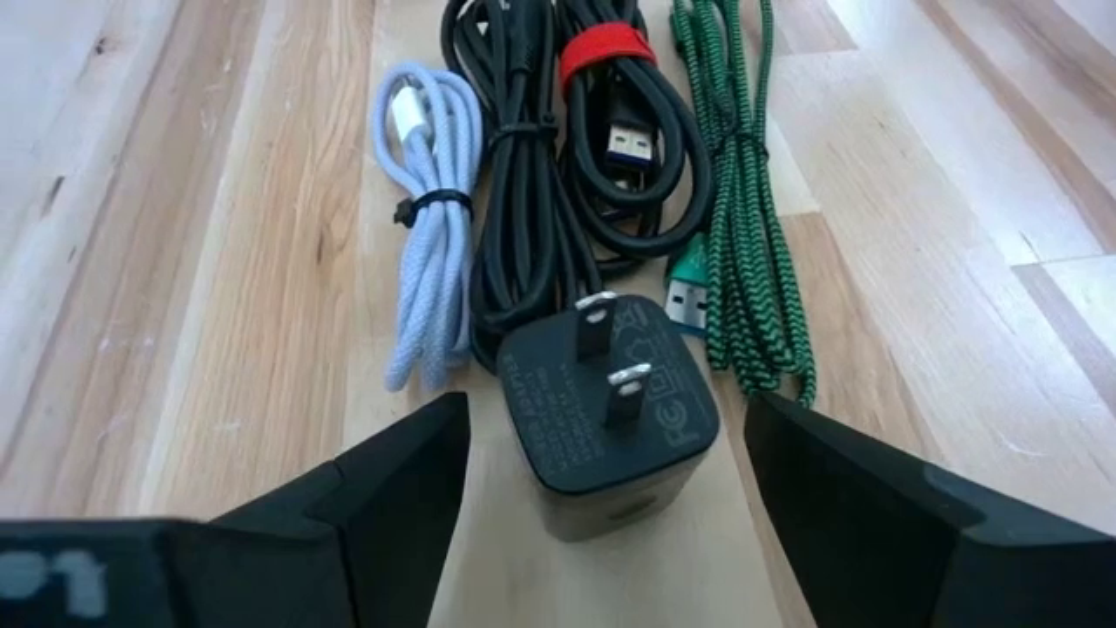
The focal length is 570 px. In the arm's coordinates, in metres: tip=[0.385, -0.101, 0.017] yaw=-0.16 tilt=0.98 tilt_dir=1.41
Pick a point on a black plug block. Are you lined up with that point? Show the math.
Black plug block: at (571, 398)
Going straight down, the gripper lands at: (613, 418)
Gap right in the image ≈ -0.009 m
Gap up in the image ≈ -0.003 m
Image right, in the arm's axes = (cos(yaw), sin(yaw)) = (cos(-0.16), sin(-0.16)) = (0.987, -0.159)
Image up, in the arm's axes = (-sin(yaw), cos(yaw)) = (0.159, 0.987)
Move = gap right × image right + gap up × image up = -0.009 × (0.987, -0.159) + (-0.003) × (0.159, 0.987) = (-0.009, -0.002) m
Target = tip + move = (0.385, -0.101) + (-0.009, -0.002) = (0.376, -0.103) m
Distance to move = √((-0.009)² + (-0.002)²) = 0.009 m
Lined up (within 0.02 m)? 0.009 < 0.02, so yes
